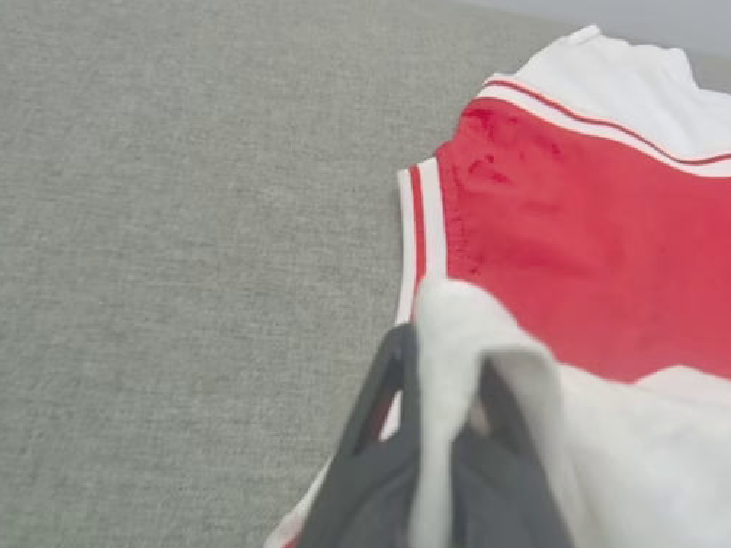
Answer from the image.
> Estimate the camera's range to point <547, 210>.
Somewhere near 270 millimetres.
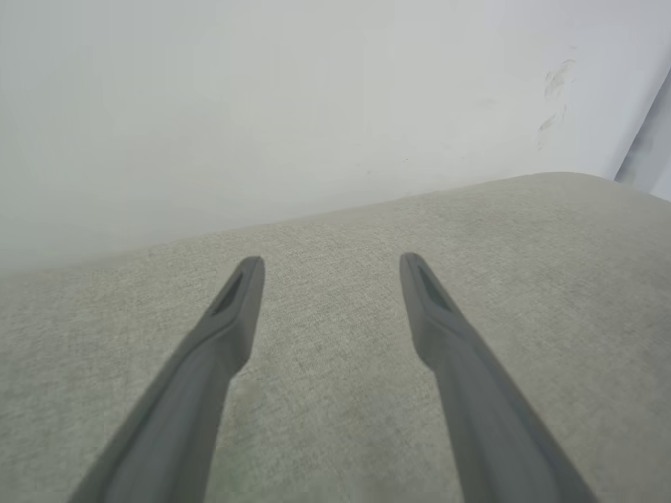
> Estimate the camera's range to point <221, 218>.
Somewhere near 445 millimetres.
